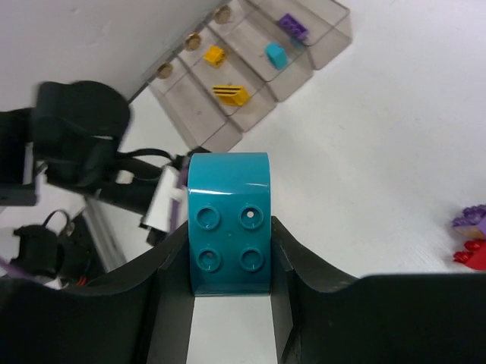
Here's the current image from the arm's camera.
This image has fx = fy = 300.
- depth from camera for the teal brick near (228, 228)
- 11.6 centimeters.
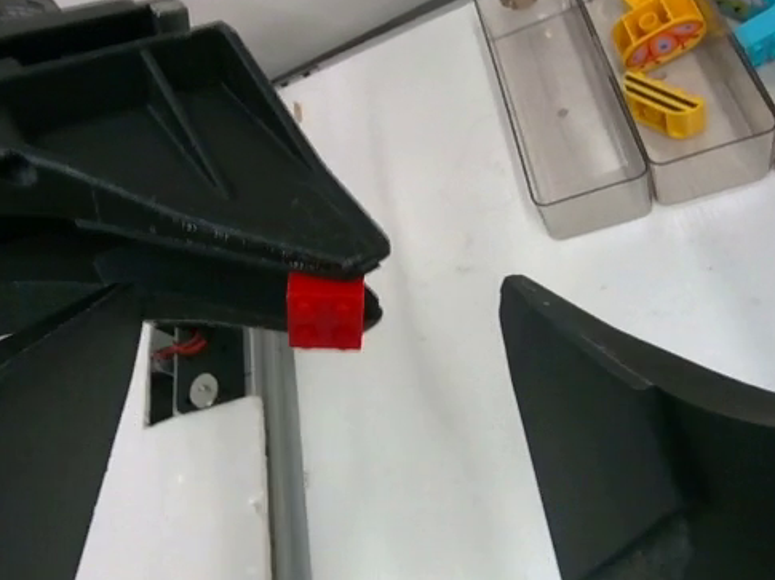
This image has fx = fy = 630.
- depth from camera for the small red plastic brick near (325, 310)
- 13.3 centimeters.
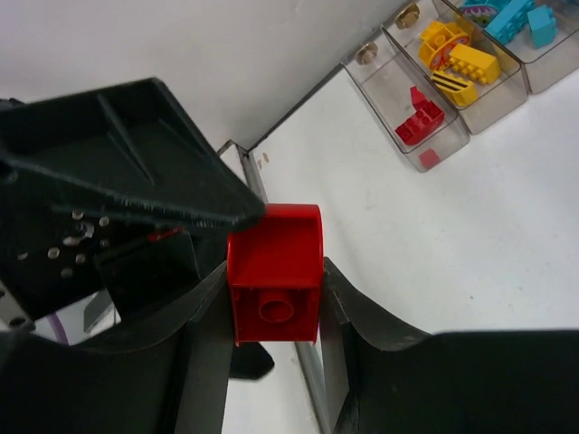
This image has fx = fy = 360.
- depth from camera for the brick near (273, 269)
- 12.0 centimeters.
